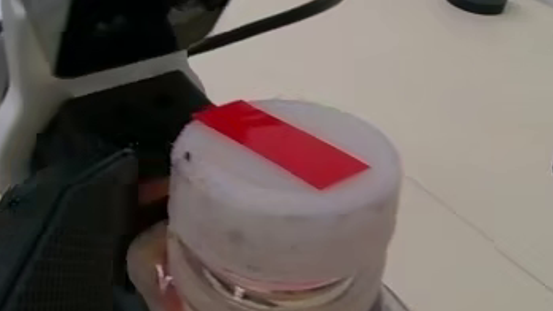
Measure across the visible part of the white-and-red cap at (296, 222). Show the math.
Actual span ≈ 3.9 cm
Endpoints: (171, 217), (395, 226)
Apparent span = √((395 - 171)² + (226 - 217)²) = 224 px
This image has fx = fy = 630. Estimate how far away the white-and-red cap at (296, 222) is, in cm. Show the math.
Depth = focal length · actual span / apparent span = 630 · 3.9 / 224 = 11.0 cm
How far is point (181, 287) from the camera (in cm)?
11.4
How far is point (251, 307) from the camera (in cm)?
10.5
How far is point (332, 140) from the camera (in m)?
0.11
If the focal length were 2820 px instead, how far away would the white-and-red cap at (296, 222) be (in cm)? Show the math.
Depth = focal length · actual span / apparent span = 2820 · 3.9 / 224 = 49.1 cm
